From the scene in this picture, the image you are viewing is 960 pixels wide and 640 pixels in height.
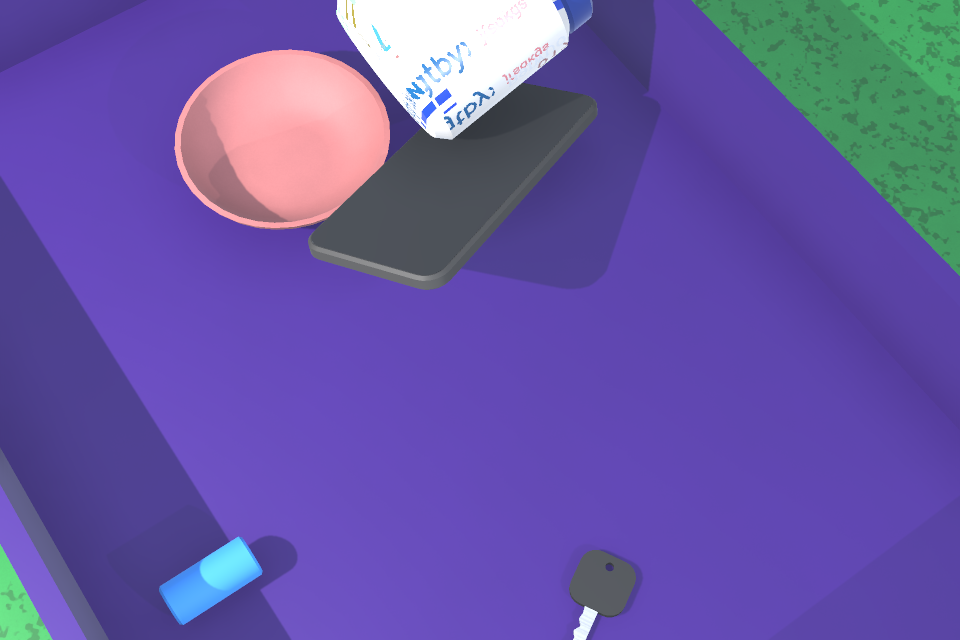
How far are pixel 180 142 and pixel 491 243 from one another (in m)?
0.165

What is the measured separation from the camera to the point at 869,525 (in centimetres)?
58.8

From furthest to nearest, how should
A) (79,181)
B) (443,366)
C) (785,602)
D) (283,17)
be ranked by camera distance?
(283,17), (79,181), (443,366), (785,602)

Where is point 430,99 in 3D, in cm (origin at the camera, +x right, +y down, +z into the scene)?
(-2.3, -10.2, 59.0)

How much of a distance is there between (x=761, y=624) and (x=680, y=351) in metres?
0.136

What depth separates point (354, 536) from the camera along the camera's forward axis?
582 mm

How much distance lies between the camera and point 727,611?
22.41 inches

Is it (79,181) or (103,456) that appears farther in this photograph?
(79,181)

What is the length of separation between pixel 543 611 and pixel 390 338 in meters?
0.152

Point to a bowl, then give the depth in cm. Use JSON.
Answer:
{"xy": [281, 138], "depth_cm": 67.3}

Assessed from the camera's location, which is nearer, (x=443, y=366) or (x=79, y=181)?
(x=443, y=366)

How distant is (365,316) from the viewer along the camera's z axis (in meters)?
0.632

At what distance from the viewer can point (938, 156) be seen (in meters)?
0.684

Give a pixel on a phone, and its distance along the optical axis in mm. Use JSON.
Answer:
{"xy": [451, 189], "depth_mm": 611}

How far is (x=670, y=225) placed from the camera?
2.159ft

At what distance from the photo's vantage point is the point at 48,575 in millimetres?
499

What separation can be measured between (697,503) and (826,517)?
60mm

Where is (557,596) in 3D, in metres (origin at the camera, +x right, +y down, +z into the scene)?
(0.035, 0.124, 0.571)

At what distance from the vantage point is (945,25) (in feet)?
2.374
